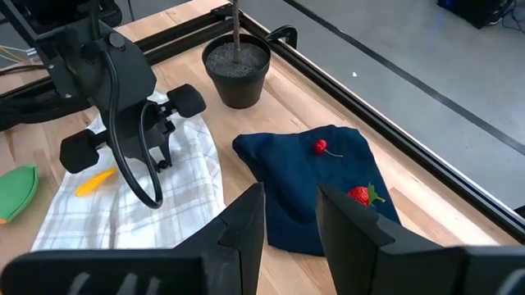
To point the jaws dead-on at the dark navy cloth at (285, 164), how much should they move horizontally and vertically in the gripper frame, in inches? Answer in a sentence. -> To line the gripper up with the dark navy cloth at (285, 164) in its own frame, it should move 0.6 inches right and 4.5 inches down.
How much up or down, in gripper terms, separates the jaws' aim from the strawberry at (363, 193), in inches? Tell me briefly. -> Estimate: 5.7 inches down.
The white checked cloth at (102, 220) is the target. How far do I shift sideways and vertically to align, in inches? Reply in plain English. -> Needs 9.8 inches left and 7.0 inches down to point at the white checked cloth at (102, 220).
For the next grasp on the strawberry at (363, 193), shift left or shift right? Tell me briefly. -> From what I can see, right.
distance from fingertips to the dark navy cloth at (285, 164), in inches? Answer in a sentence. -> The gap is 12.2 inches.
